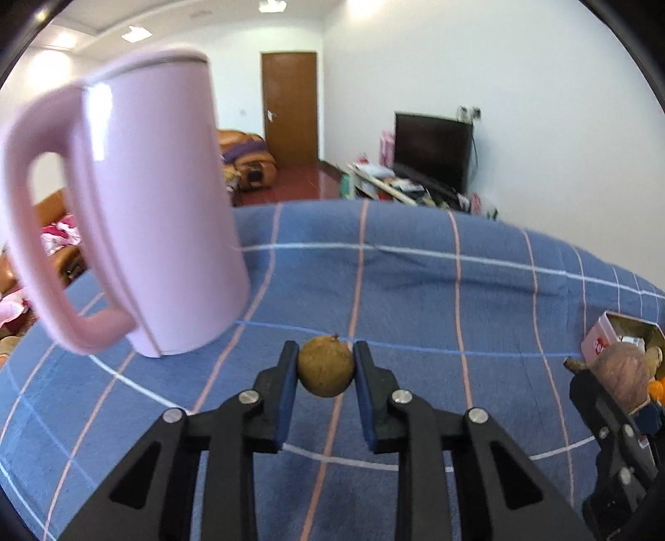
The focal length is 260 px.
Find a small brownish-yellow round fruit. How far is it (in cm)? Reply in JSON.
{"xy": [326, 367], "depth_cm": 10.5}
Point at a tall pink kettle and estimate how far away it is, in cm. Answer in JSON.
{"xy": [132, 132], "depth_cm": 8.8}
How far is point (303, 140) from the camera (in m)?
3.638
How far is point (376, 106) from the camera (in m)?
2.053
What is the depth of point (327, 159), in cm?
368.0
